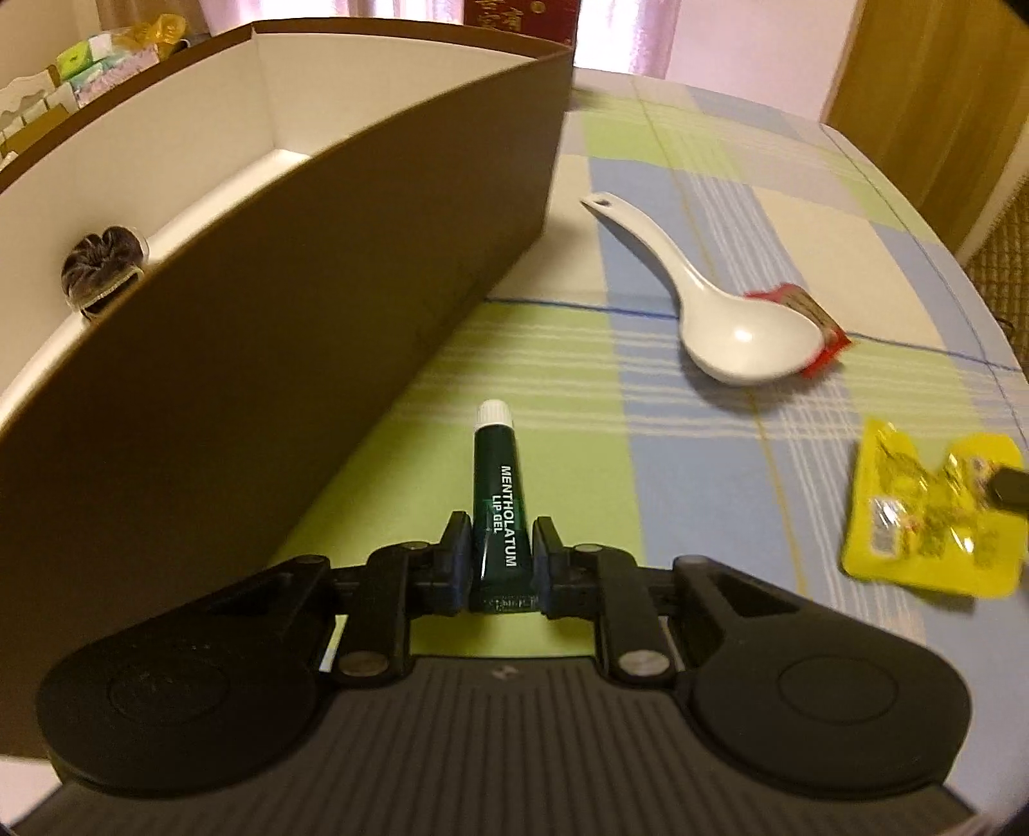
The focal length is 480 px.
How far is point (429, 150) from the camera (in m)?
0.13
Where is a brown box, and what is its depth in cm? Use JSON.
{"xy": [321, 308], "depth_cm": 12.4}
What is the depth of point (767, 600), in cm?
7.4
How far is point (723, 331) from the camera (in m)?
0.22
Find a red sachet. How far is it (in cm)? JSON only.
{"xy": [817, 321], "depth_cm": 21.3}
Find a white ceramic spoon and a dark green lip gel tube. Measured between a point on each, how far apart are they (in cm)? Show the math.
White ceramic spoon: pixel (739, 335), depth ≈ 21.3 cm
Dark green lip gel tube: pixel (500, 476), depth ≈ 16.0 cm
Offset across the image ≈ 13.0 cm
Depth offset = 21.3 - 16.0 = 5.3 cm
Distance = √(offset across the image² + depth offset²) = √(13.0² + 5.3²) = 14.0 cm
